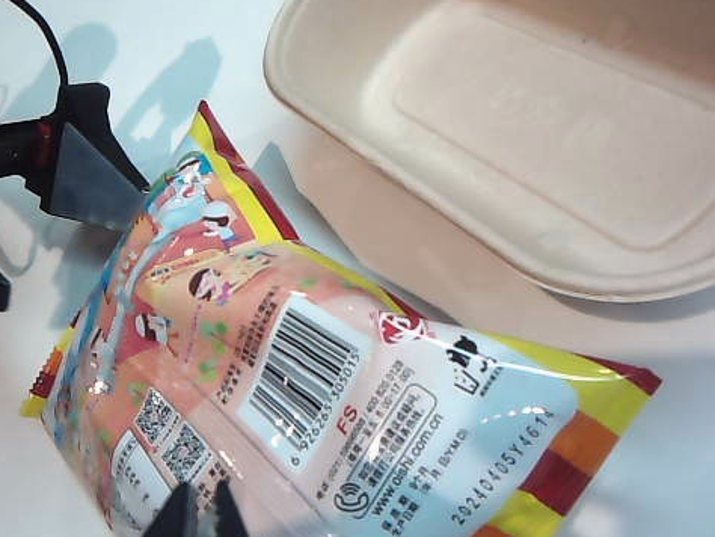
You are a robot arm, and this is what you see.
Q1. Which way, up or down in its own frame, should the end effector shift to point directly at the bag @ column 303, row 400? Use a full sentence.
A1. For pointing at the bag @ column 303, row 400, the required vertical shift in the gripper's frame is down.

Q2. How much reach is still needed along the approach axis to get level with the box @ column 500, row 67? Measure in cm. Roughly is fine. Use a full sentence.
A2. Along the gripper's pointing direction, the box @ column 500, row 67 lies ahead of the fingertips by 19 cm.

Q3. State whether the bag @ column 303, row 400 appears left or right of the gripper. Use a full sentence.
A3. The bag @ column 303, row 400 is positioned to the gripper's right.

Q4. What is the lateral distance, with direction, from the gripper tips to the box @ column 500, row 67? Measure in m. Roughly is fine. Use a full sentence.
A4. The arm's lateral step to align the jaws with the box @ column 500, row 67 is 0.09 m to the right.

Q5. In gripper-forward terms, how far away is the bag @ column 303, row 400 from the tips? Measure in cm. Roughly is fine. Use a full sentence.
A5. The forward distance from the fingertips along the tool axis to the bag @ column 303, row 400 is 6 cm.

